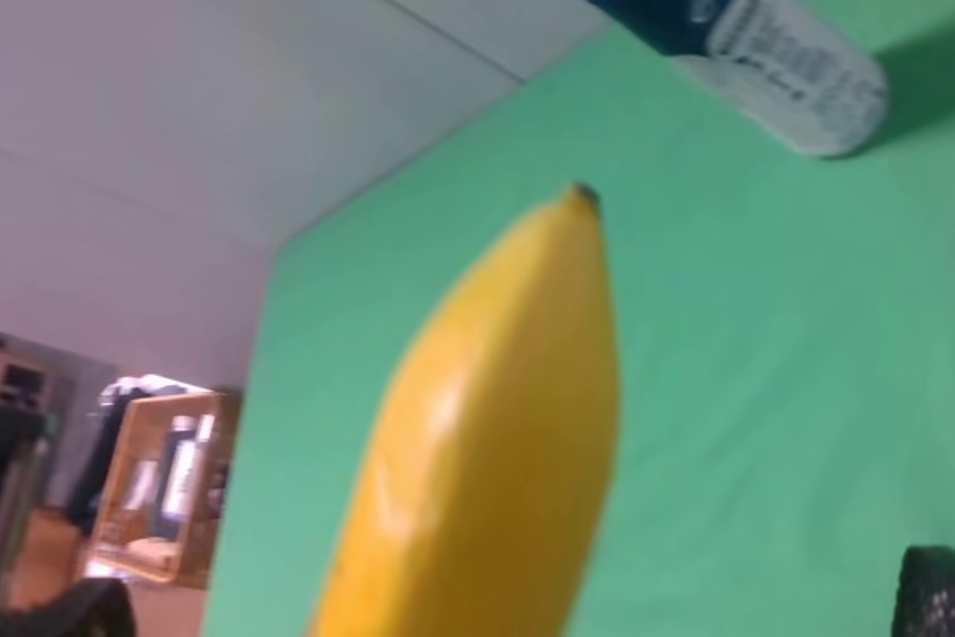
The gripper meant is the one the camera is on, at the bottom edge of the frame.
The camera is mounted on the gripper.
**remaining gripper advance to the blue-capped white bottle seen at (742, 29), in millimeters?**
approx. 301 millimetres

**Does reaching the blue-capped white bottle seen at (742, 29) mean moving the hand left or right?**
right

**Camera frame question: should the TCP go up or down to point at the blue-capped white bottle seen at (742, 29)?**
up

